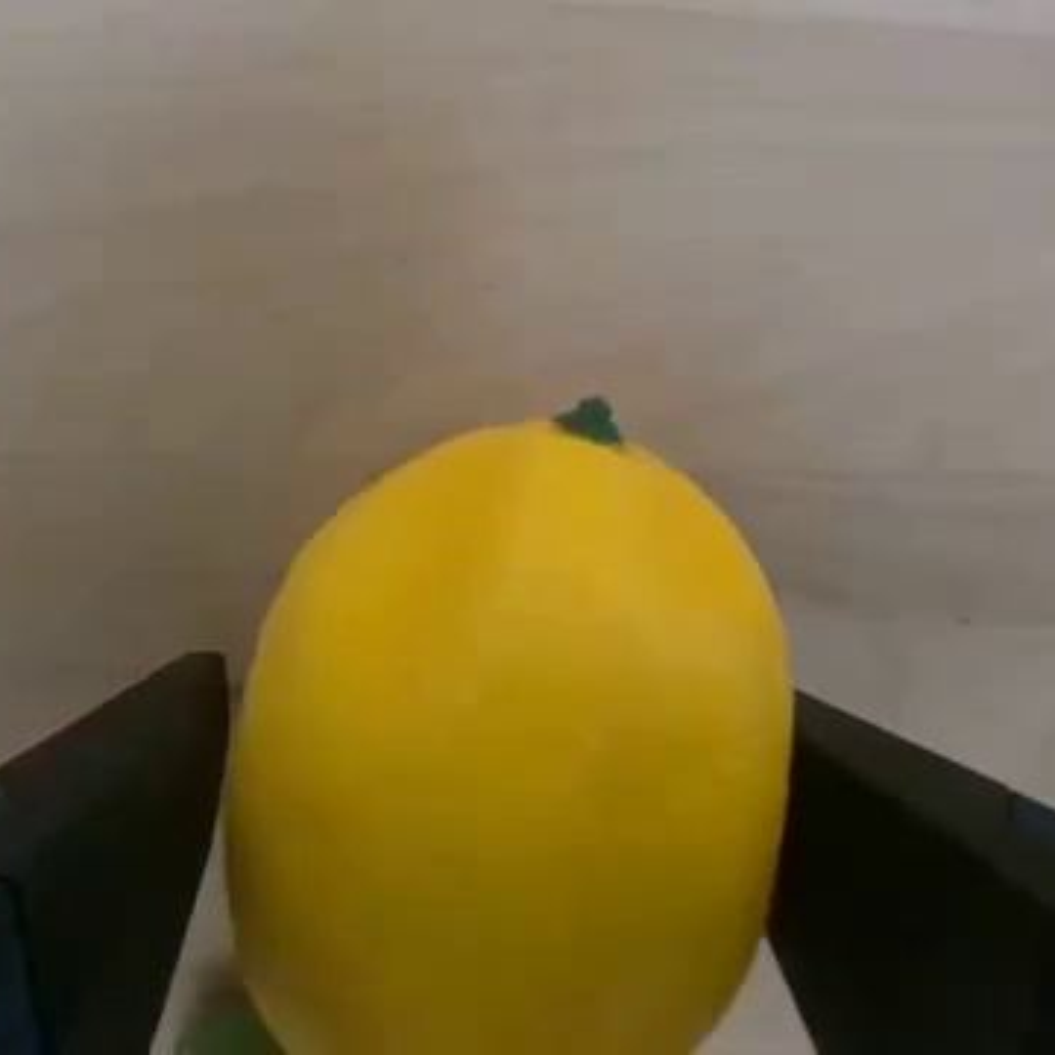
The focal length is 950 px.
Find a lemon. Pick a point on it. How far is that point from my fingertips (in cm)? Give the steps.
Where the fingertips would meet: at (479, 696), depth ≈ 10.9 cm
Lemon: at (508, 731), depth ≈ 7.8 cm
Ahead = object depth - fingertip depth = 7.8 - 10.9 = -3.1 cm
Right of the fingertips ≈ -0.1 cm
Down from the fingertips ≈ -0.2 cm
Distance = √(ahead² + right² + down²) = √((-3.1)² + (-0.1)² + (-0.2)²) = 3.1 cm
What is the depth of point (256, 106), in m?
0.10
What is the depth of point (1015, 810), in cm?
7.1
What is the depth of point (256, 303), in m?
0.10
